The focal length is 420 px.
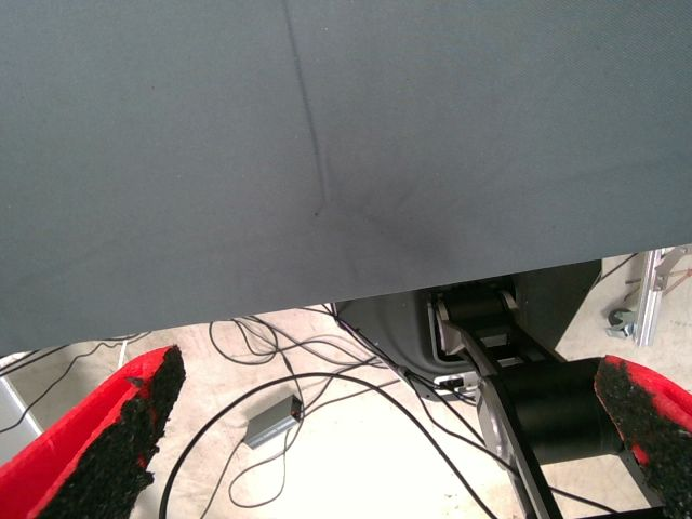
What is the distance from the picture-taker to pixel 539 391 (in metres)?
0.561

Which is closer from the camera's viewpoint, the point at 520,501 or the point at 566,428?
the point at 520,501

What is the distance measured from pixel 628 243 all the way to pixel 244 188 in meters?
0.268

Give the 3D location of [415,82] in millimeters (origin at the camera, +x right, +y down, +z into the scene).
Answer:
(36, -106, 245)

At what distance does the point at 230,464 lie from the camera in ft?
5.904

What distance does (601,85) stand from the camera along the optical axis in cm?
24.9

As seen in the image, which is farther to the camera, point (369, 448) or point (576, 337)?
point (369, 448)

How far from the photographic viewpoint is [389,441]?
1.749m

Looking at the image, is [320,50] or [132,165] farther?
[132,165]

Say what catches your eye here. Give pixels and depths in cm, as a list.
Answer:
- small grey box (273, 420): 165.5 cm

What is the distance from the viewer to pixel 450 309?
99.7 centimetres

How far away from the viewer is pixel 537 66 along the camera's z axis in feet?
0.799

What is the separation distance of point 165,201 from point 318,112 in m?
0.113

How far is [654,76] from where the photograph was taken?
9.76 inches

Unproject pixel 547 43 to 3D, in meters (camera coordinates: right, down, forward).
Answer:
(0.111, -0.126, 0.239)

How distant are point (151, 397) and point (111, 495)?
0.056 ft

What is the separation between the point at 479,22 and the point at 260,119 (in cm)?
13.6

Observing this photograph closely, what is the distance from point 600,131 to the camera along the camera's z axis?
10.27 inches
